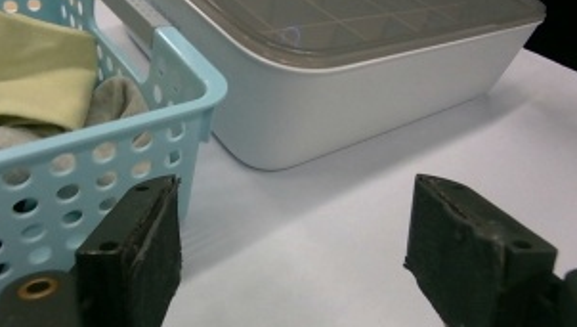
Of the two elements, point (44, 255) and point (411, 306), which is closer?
point (44, 255)

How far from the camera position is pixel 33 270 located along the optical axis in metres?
0.17

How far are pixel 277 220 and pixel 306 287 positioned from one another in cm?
4.4

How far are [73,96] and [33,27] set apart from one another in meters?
0.04

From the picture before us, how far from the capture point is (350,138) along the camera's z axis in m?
0.28

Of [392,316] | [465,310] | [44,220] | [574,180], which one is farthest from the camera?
[574,180]

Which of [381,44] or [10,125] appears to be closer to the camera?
[10,125]

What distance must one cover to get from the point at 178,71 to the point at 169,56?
0.01 metres

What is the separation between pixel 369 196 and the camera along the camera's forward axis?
10.80 inches

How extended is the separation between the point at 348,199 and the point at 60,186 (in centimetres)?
17.2

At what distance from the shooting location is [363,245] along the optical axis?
0.24 meters

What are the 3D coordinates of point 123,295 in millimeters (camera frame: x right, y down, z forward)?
(-27, 21, 65)

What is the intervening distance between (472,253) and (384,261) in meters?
0.16

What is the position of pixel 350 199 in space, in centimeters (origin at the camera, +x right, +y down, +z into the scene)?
(3.9, 2.3, 26.7)

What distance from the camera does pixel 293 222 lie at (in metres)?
0.24

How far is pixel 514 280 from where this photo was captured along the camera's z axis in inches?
2.77

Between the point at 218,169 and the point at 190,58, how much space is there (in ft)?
0.29

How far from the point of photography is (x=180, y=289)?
0.633ft

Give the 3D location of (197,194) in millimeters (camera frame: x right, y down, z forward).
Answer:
(-53, 18, 238)

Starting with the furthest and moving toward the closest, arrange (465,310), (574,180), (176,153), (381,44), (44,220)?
1. (574,180)
2. (381,44)
3. (176,153)
4. (44,220)
5. (465,310)

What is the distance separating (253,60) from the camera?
0.21m

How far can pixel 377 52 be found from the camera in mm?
231

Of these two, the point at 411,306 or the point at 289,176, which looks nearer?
the point at 411,306
